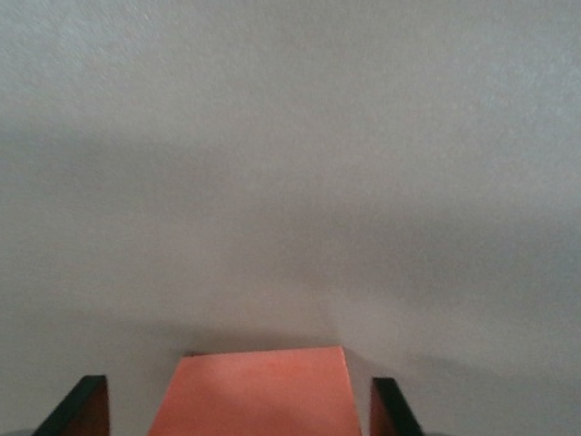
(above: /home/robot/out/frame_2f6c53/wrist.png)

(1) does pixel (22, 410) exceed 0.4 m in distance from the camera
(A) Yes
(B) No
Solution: (B) No
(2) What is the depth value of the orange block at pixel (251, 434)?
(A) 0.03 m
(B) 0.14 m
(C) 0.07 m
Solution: (B) 0.14 m
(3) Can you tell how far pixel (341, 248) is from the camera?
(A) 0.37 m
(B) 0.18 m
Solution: (B) 0.18 m
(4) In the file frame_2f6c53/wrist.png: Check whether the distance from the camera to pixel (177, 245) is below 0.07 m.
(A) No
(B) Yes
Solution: (A) No
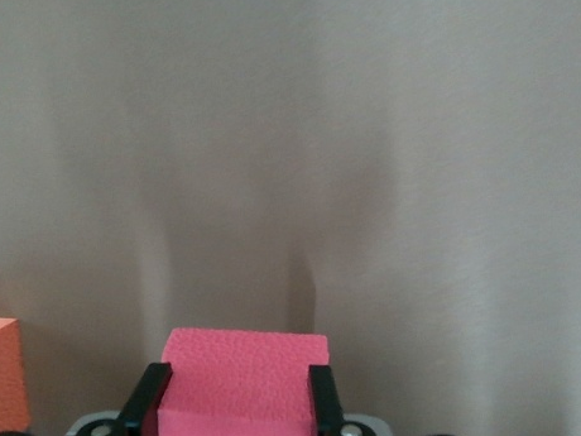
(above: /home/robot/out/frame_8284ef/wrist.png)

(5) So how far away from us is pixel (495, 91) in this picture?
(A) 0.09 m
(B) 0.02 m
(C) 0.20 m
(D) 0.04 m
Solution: (C) 0.20 m
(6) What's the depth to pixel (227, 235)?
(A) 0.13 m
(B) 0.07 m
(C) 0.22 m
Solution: (C) 0.22 m
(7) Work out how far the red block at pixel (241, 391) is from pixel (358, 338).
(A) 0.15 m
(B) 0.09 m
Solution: (B) 0.09 m
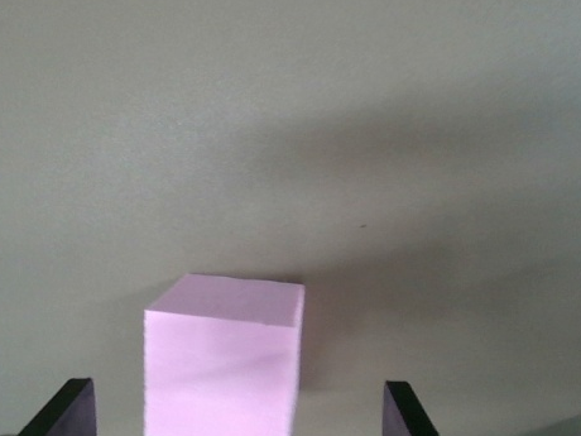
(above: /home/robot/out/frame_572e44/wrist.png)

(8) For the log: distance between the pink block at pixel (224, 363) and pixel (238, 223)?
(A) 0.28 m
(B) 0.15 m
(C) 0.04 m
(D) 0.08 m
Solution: (D) 0.08 m
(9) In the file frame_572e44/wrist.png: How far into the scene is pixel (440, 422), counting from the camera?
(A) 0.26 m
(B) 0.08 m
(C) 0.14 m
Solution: (A) 0.26 m
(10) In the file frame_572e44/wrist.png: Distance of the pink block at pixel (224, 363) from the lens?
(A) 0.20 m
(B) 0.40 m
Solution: (A) 0.20 m
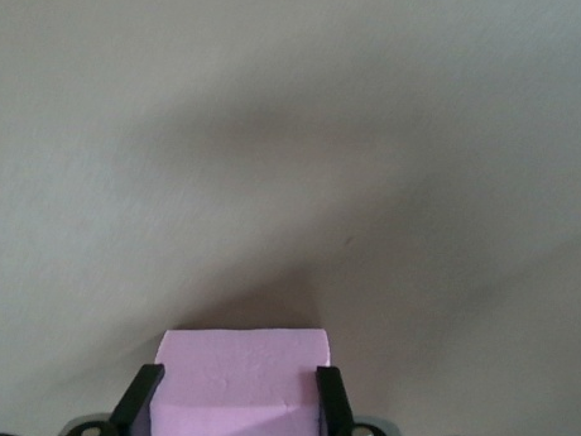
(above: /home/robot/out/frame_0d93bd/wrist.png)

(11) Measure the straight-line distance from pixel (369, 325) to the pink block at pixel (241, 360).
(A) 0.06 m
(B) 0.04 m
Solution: (A) 0.06 m
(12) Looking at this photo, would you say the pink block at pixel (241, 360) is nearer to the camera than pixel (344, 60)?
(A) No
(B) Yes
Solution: (B) Yes
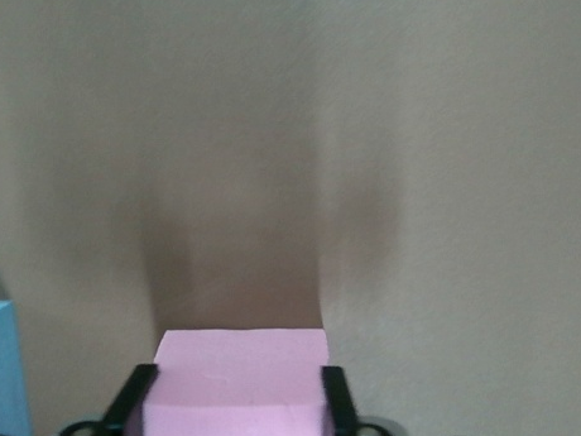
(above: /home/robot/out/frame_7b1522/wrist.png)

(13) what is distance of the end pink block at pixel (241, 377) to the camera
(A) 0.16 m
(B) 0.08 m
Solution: (A) 0.16 m
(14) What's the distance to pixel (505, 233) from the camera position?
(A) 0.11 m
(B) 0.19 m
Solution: (B) 0.19 m
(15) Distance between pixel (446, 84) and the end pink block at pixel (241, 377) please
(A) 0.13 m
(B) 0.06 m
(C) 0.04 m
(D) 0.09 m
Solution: (A) 0.13 m
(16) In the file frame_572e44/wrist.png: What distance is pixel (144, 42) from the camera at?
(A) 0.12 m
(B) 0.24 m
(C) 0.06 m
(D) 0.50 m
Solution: (B) 0.24 m
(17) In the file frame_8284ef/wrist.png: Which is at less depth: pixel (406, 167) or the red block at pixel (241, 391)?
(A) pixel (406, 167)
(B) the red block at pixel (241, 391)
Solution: (B) the red block at pixel (241, 391)
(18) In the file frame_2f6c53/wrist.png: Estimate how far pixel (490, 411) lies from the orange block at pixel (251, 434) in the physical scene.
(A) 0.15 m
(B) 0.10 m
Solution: (B) 0.10 m
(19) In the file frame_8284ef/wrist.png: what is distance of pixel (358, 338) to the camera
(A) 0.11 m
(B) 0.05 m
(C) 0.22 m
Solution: (C) 0.22 m
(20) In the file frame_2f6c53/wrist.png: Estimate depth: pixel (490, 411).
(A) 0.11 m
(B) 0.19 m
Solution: (B) 0.19 m
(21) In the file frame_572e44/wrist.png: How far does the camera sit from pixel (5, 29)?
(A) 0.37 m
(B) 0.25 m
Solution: (B) 0.25 m
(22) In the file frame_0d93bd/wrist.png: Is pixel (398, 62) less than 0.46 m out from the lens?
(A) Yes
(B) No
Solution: (A) Yes
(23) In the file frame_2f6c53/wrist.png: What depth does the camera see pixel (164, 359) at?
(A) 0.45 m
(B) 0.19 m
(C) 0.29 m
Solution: (B) 0.19 m
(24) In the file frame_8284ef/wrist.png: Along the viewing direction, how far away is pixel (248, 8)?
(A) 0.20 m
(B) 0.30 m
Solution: (A) 0.20 m
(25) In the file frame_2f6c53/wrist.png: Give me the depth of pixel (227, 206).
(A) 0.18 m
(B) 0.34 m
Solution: (A) 0.18 m
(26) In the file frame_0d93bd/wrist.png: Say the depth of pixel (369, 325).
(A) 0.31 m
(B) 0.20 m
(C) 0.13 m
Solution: (B) 0.20 m
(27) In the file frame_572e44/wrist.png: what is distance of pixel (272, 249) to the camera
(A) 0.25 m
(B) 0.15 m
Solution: (A) 0.25 m
